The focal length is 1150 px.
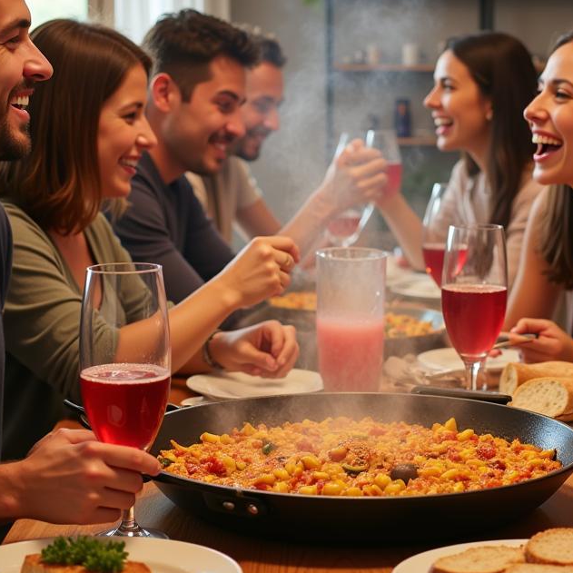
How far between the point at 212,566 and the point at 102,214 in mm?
1574

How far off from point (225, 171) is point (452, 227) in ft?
8.11

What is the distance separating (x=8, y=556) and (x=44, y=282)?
0.98 m

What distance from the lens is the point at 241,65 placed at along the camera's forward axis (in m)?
3.30

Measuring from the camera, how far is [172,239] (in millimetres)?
3079

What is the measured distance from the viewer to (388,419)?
156 centimetres

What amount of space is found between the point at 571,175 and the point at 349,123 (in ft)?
14.4

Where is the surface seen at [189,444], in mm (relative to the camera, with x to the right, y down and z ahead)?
(-120, 196, 1443)

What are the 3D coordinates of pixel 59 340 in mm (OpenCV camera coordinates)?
(-385, 92, 1982)

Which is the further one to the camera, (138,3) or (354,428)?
(138,3)

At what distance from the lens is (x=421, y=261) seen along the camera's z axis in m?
3.75

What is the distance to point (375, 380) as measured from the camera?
185cm

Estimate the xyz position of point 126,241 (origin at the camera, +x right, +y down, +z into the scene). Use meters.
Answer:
(-0.39, -0.11, 2.84)

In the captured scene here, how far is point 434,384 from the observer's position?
191cm

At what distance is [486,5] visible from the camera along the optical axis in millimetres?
6609

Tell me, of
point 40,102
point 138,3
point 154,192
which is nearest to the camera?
point 40,102

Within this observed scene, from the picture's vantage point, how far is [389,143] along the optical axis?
2827mm

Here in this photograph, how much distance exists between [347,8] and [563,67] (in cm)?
435

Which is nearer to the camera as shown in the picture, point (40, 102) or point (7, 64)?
point (7, 64)

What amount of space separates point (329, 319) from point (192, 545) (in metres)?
0.76

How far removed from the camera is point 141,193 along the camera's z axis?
9.63ft

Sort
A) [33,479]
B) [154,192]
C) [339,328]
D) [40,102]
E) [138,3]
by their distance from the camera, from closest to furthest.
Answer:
1. [33,479]
2. [339,328]
3. [40,102]
4. [154,192]
5. [138,3]

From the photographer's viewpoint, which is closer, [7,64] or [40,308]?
[7,64]
